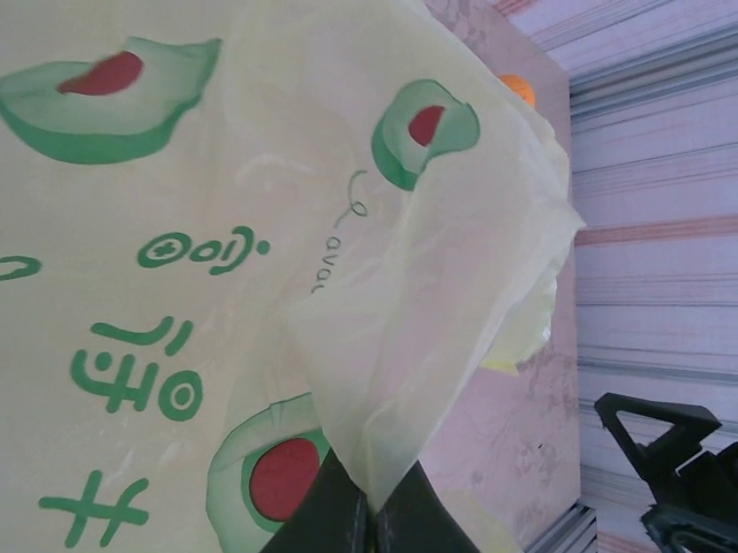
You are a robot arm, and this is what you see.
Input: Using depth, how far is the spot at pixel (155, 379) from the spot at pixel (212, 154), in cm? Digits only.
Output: 13
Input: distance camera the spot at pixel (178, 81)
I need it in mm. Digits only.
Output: 262
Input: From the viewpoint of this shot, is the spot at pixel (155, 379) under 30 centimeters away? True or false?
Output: True
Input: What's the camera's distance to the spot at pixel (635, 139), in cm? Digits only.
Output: 74
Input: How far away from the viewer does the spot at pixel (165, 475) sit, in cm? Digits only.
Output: 24
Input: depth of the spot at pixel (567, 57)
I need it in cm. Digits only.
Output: 70
